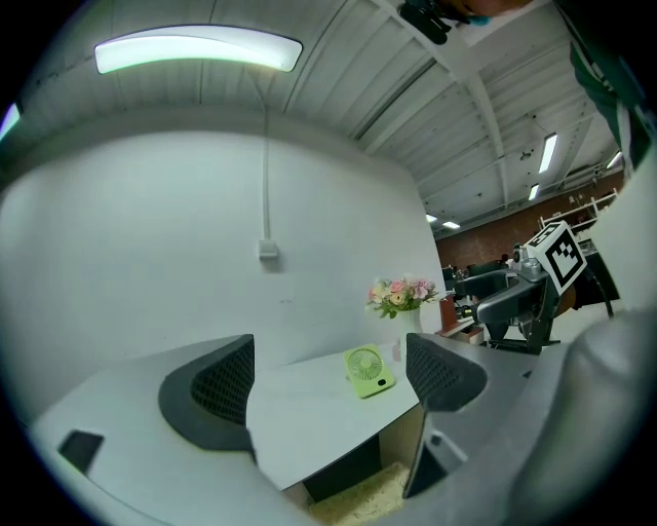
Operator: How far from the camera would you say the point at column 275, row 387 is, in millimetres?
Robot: The point at column 275, row 387 lies at roughly 474 millimetres from the camera.
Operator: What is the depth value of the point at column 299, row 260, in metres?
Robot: The point at column 299, row 260 appears at a camera distance of 0.817 metres.
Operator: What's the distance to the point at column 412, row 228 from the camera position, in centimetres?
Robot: The point at column 412, row 228 is at a depth of 152.1 centimetres.
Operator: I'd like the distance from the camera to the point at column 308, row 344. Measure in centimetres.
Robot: The range from the camera to the point at column 308, row 344 is 73.8 centimetres.
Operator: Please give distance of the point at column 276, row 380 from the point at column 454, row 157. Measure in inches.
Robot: The distance of the point at column 276, row 380 from the point at column 454, row 157 is about 125.1 inches.
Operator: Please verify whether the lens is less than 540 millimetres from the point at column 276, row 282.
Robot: no
